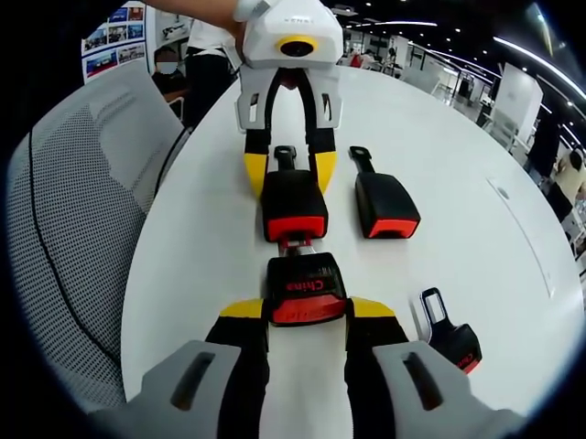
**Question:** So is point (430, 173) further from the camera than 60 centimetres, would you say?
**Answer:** no

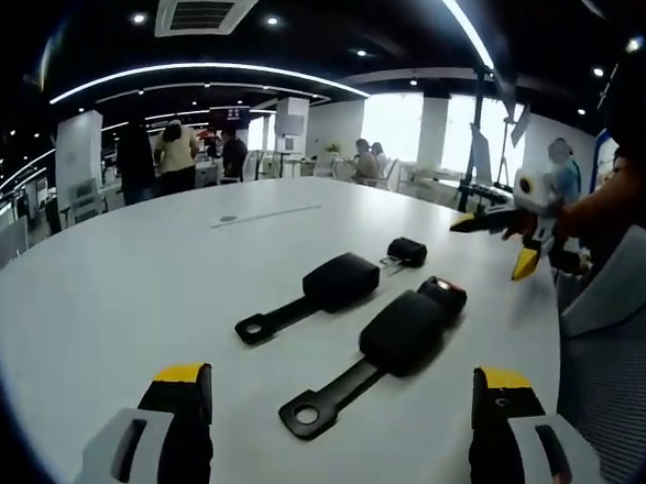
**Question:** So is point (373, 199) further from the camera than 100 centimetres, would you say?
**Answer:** no

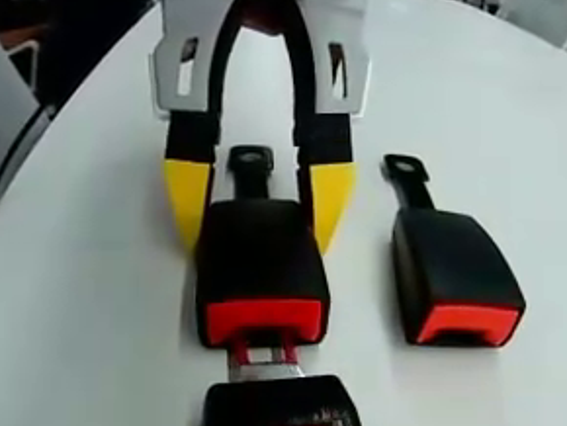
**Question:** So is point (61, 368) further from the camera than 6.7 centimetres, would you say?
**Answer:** yes

